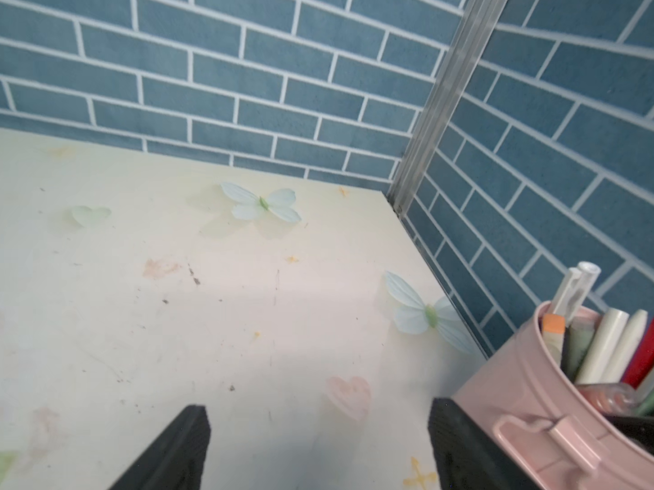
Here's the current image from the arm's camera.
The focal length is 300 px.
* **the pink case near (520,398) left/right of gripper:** right
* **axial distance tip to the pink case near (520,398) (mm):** 50
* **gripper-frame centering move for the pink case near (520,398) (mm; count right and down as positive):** [114, 58]
